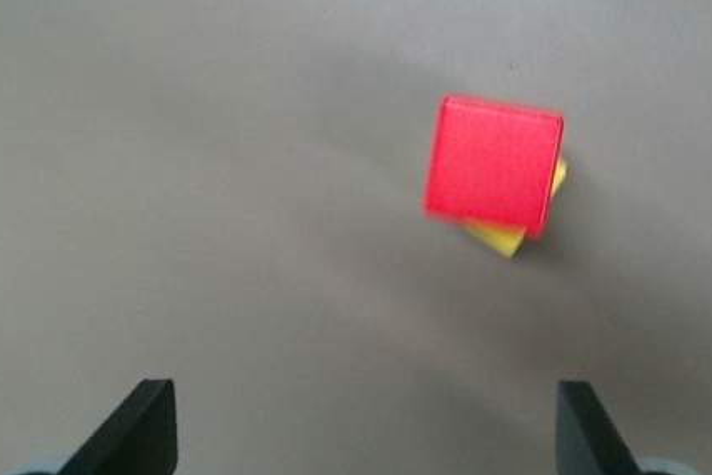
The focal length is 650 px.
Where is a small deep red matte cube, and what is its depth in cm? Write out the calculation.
Location: (494, 160)
Opposite edges: (432, 154), (552, 176)
Span in the image = sqrt((552 - 432)**2 + (176 - 154)**2) = 122 px
Physical span ~ 5.0 cm
Depth = focal length * physical span / span in the image = 650 * 5.0 / 122 = 26.6 cm
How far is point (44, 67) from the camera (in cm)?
39.7
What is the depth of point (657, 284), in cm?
35.4
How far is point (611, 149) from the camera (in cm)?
35.1
